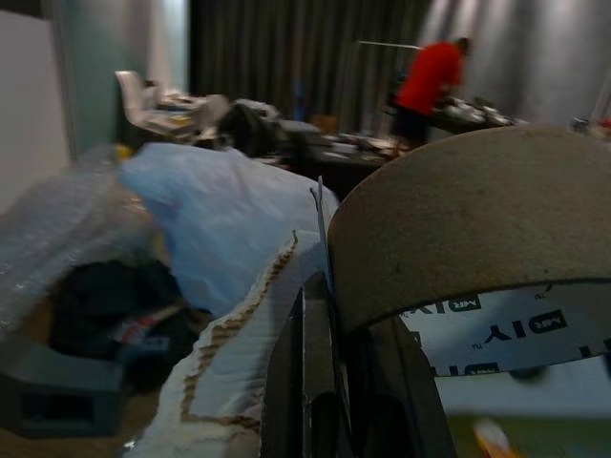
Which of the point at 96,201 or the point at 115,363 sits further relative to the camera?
the point at 96,201

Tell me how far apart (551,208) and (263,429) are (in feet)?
0.20

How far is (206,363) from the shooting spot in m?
0.11

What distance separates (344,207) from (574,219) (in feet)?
0.16

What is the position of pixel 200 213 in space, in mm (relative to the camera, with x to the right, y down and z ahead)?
(-69, -8, 254)

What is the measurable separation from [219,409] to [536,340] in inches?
3.69

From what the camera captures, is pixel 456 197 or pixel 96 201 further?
pixel 96 201

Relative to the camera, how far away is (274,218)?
0.871 ft

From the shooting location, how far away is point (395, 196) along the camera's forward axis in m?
0.08

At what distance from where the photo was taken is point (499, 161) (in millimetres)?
74

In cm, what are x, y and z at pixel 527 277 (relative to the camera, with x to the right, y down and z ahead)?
(3.5, 0.8, 6.1)

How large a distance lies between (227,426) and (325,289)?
0.134ft

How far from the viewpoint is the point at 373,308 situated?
0.07m

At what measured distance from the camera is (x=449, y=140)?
8.1 centimetres

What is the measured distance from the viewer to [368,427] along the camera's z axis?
6.8 centimetres

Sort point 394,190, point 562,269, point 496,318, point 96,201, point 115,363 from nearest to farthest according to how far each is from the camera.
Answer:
point 562,269
point 394,190
point 496,318
point 115,363
point 96,201

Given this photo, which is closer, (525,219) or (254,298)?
(525,219)

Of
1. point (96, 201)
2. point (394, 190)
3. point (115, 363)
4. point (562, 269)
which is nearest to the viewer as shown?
point (562, 269)

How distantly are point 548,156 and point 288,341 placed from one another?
0.06m

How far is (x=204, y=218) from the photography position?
253mm

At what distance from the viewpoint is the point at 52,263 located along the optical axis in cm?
28.0

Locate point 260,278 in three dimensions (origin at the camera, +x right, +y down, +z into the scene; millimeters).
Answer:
(-15, 18, 129)

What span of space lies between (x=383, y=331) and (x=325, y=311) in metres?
0.01
